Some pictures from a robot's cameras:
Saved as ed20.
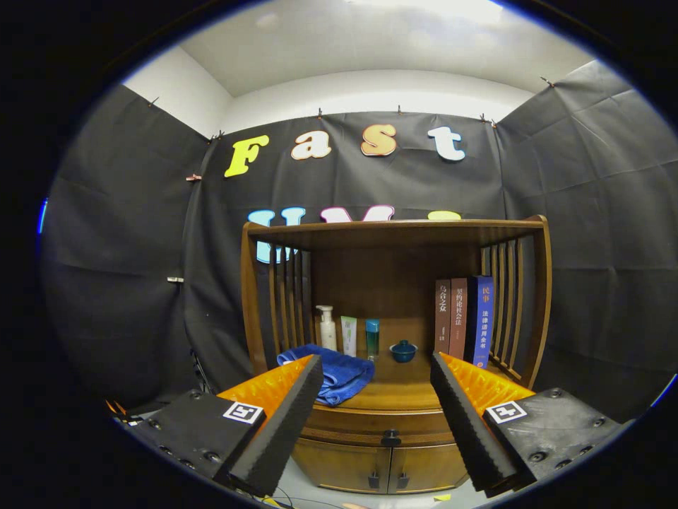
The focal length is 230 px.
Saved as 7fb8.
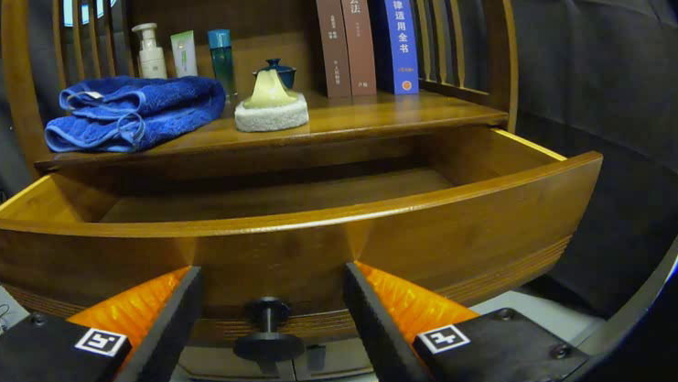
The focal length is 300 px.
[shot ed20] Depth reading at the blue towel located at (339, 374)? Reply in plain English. 407 mm.
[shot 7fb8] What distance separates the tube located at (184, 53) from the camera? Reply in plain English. About 389 mm from the camera.
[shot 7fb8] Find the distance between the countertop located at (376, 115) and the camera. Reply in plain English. Maybe 292 mm.
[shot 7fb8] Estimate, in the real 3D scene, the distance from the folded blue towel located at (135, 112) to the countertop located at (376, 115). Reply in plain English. 228 mm or so.
